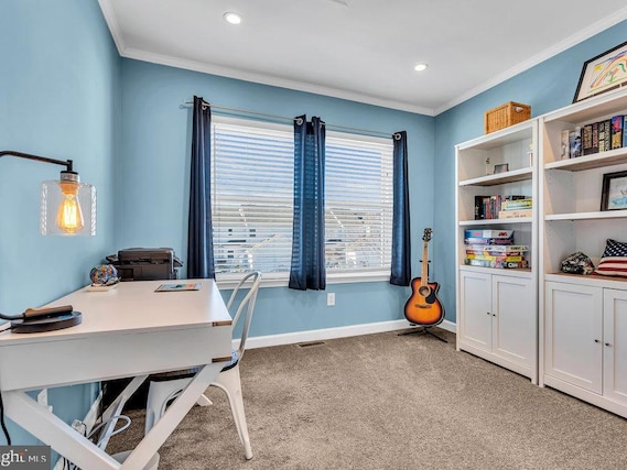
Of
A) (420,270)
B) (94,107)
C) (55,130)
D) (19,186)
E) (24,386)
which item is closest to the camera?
(24,386)

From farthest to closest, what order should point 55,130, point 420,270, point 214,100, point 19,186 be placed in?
point 420,270 → point 214,100 → point 55,130 → point 19,186

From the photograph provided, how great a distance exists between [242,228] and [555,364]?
2613 mm

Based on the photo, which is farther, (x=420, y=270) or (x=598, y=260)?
(x=420, y=270)

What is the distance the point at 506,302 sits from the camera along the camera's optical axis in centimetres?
255

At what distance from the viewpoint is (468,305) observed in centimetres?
291

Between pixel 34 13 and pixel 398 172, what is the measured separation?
3000mm

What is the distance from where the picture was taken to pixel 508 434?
173cm

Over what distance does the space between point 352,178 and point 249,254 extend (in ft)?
4.31

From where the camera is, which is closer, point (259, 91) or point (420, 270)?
point (259, 91)

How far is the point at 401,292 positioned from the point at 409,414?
72.4 inches

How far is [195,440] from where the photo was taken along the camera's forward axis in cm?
175

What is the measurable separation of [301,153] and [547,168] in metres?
1.96

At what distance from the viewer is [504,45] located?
254cm

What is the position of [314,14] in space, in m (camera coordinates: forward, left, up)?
(2.24, -0.01, 1.46)

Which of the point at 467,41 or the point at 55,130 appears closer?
the point at 55,130

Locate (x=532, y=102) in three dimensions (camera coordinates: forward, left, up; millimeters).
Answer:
(2738, -1829, 1101)

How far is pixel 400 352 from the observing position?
2.95 m

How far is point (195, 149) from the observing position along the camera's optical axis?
2817 millimetres

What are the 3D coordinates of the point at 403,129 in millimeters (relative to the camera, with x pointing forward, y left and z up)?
(3713, -1008, 1175)

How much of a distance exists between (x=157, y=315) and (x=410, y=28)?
2439 millimetres

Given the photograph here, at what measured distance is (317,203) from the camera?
3.20m

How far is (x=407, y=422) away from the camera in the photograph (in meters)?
1.87
